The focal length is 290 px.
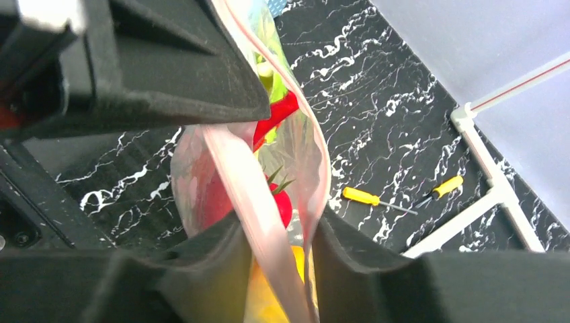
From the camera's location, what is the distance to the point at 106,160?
0.381 m

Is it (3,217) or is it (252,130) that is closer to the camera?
(252,130)

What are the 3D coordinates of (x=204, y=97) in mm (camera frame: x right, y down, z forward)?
(-26, -22, 93)

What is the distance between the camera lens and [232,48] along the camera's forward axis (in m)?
0.109

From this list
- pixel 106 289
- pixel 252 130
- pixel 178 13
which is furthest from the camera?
pixel 252 130

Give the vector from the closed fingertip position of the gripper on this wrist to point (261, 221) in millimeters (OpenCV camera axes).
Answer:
(-7, 2, -40)

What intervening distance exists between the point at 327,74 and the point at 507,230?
0.510m

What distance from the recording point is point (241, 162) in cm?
10.7

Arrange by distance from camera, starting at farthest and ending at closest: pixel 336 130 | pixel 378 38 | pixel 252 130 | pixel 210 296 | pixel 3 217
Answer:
pixel 378 38
pixel 336 130
pixel 3 217
pixel 252 130
pixel 210 296

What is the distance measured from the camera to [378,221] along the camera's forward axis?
1.664 ft

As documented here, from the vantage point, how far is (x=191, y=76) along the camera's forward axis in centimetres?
9.0

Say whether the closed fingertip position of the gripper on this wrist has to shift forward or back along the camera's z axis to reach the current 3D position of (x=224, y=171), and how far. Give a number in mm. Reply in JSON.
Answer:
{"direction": "back", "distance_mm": 43}

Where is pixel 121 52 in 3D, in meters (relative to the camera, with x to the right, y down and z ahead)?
(-0.040, -0.027, 0.070)

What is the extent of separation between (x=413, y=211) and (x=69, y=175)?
544mm

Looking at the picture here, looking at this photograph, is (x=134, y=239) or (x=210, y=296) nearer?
(x=210, y=296)

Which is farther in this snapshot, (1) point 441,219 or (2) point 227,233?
(1) point 441,219

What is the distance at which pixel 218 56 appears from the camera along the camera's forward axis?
4.04 inches

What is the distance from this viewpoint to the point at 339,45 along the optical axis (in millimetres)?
597

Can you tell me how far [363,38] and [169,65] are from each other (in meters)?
0.635

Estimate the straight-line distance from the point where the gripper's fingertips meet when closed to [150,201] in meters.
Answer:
0.298

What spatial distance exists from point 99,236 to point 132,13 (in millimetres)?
369

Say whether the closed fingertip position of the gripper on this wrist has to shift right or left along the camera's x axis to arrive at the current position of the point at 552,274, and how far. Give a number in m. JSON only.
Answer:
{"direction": "right", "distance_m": 0.032}

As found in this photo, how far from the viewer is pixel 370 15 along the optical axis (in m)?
0.662

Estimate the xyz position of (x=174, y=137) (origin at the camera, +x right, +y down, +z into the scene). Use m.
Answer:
(-0.161, -0.039, 0.421)

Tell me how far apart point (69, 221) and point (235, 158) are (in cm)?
35.1

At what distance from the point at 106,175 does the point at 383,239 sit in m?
0.436

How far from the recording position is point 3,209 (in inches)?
12.95
